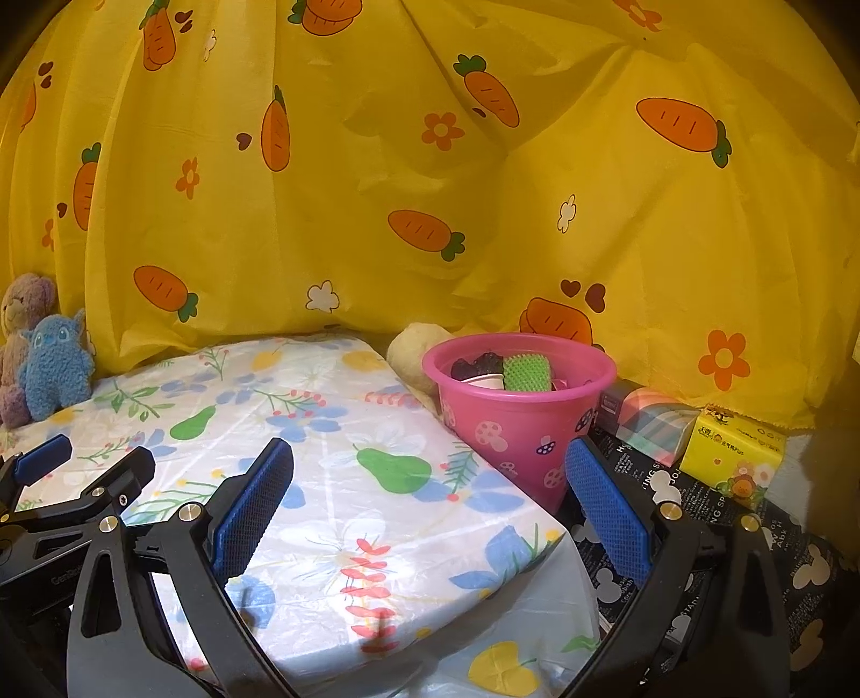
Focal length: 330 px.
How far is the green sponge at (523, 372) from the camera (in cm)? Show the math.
Real span ≈ 6.1 cm
Edges: (503, 372), (550, 372)
Span in the image = 550 − 503 = 47 px
Distance = focal length × real span ÷ span in the image = 330 × 6.1 ÷ 47 = 42.8 cm
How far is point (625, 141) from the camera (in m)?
0.364
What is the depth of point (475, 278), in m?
0.719
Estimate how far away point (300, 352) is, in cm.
55.7
